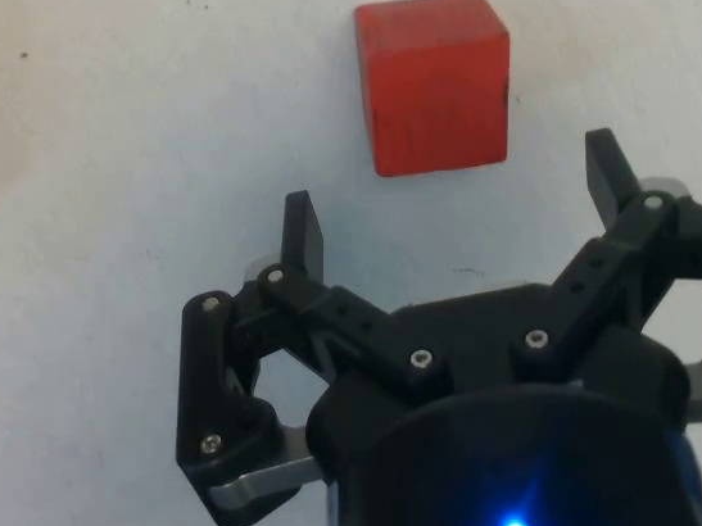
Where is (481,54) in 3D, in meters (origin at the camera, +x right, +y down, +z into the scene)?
(0.044, -0.070, 0.264)

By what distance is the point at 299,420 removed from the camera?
0.431 metres

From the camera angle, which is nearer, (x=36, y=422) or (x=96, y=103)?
(x=96, y=103)

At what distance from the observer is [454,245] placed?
37.3cm

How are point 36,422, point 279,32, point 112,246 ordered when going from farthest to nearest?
point 36,422
point 112,246
point 279,32

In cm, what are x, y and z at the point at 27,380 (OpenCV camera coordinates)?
(-16.4, 6.0, 39.7)

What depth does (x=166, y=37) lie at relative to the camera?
0.305 meters

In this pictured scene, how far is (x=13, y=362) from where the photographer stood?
1.280 ft

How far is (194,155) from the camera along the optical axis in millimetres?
334

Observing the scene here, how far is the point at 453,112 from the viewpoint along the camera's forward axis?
275mm

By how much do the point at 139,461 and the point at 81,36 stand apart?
0.792 ft

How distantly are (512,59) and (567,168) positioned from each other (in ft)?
0.199

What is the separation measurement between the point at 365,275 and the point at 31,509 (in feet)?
0.819

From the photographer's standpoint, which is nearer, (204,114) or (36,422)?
(204,114)

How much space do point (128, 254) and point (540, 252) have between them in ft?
0.639

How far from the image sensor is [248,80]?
317 mm

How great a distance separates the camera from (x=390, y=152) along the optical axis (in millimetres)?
283

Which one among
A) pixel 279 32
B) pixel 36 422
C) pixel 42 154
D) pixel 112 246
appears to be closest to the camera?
pixel 279 32

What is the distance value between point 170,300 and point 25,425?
0.380 ft

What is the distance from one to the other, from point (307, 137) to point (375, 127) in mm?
63

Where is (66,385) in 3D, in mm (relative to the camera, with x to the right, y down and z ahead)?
(-146, 63, 401)

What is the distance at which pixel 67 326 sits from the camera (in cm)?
38.0

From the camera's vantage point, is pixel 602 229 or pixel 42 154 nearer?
pixel 42 154
